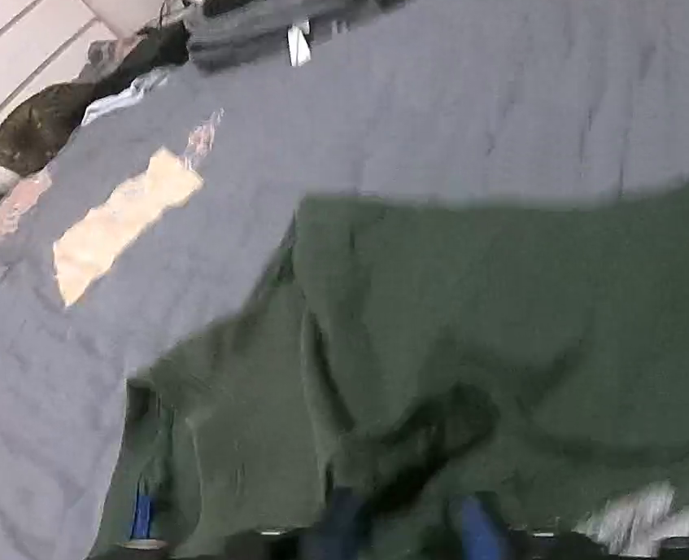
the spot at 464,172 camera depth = 35.8 centimetres
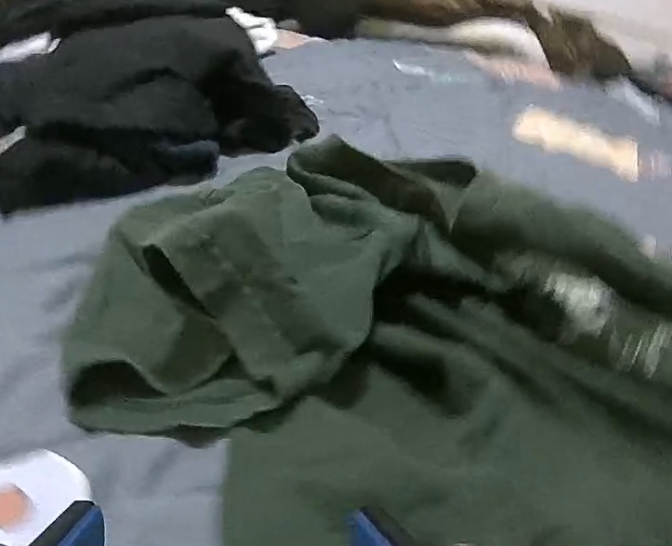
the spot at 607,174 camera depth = 82.1 centimetres
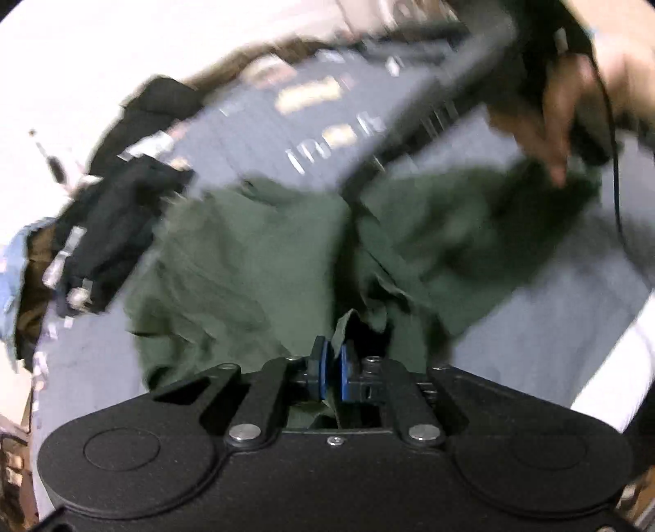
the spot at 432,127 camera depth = 13.4 centimetres
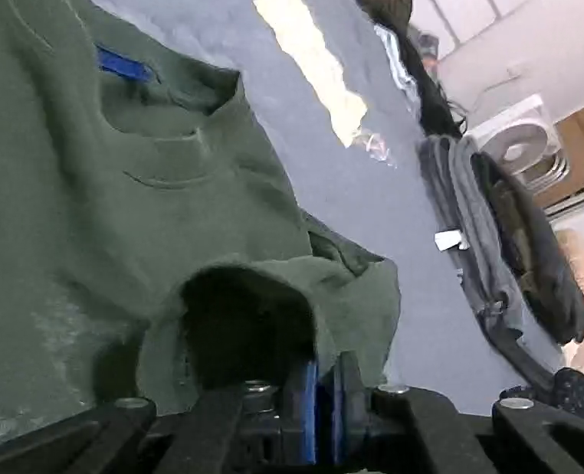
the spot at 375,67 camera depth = 92.9 centimetres
